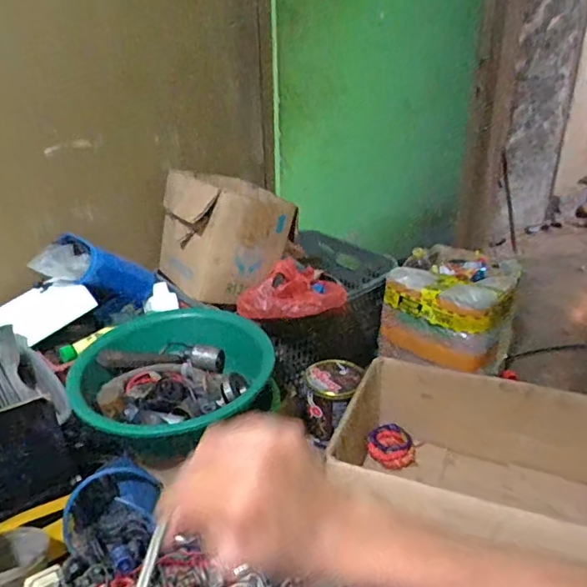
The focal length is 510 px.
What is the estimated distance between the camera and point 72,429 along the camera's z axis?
91.6cm

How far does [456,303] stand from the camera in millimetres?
1169

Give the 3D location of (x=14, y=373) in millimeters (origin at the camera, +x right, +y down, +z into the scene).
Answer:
(-508, 145, 935)

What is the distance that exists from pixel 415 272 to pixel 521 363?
606 millimetres

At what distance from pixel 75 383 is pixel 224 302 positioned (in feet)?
1.27

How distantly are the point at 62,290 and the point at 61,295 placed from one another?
13mm

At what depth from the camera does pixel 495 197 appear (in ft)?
8.50

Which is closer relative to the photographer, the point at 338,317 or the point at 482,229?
the point at 338,317

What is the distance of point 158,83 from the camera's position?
1.25 metres

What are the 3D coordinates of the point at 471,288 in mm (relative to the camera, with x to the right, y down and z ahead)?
(415, -11, 1197)

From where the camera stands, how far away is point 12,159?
1.08 m

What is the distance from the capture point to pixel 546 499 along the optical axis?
1029 millimetres

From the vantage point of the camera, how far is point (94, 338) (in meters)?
1.04

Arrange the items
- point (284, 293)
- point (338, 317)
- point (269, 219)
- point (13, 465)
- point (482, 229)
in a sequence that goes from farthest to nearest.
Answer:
point (482, 229), point (338, 317), point (269, 219), point (284, 293), point (13, 465)

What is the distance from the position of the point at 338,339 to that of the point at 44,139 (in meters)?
0.81

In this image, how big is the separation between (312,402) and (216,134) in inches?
29.87

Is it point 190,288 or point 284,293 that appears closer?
point 284,293

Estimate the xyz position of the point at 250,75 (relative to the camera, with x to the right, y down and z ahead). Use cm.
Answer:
(-11.7, -59.3, 139.8)

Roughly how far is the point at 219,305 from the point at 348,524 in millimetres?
873

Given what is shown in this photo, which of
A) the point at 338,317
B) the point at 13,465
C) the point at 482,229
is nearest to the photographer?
the point at 13,465

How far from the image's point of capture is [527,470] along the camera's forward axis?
1.06 metres

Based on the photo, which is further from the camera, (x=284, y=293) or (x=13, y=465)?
(x=284, y=293)

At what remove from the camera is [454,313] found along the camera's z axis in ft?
3.86
